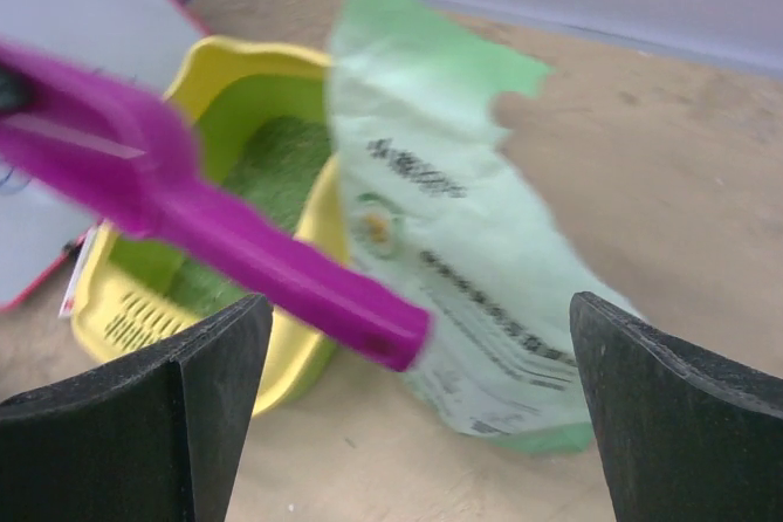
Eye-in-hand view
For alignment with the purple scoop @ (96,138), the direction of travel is left.
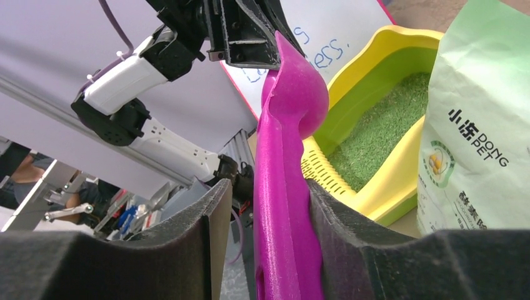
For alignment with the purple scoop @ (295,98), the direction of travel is right.
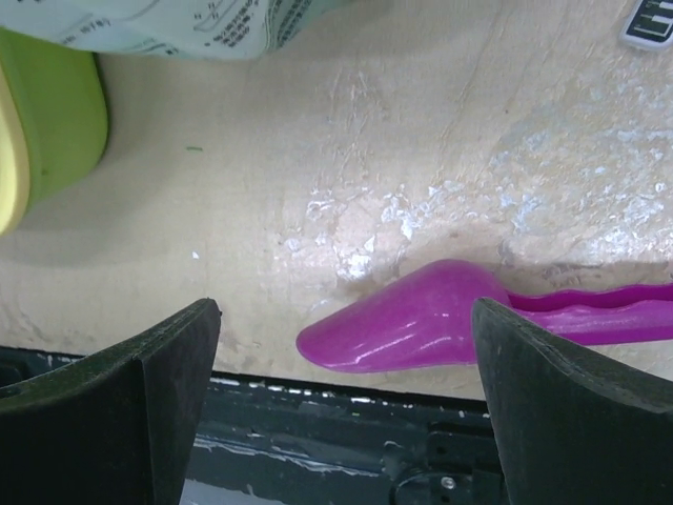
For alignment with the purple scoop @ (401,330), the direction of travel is right.
